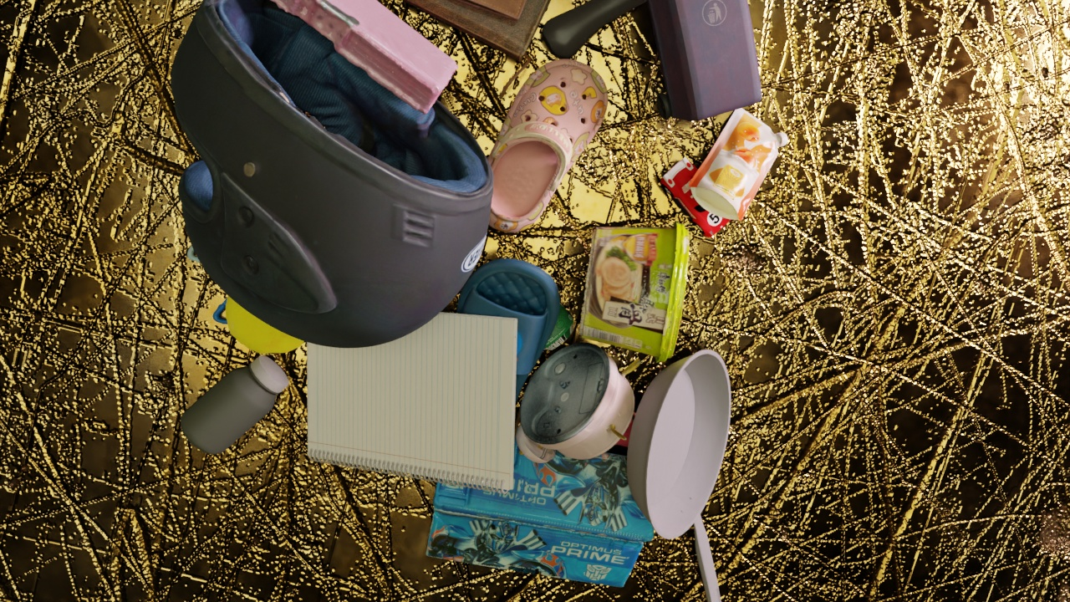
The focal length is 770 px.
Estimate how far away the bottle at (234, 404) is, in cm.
81.4
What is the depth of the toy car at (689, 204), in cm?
84.3
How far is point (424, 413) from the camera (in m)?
0.795
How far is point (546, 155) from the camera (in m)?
0.756
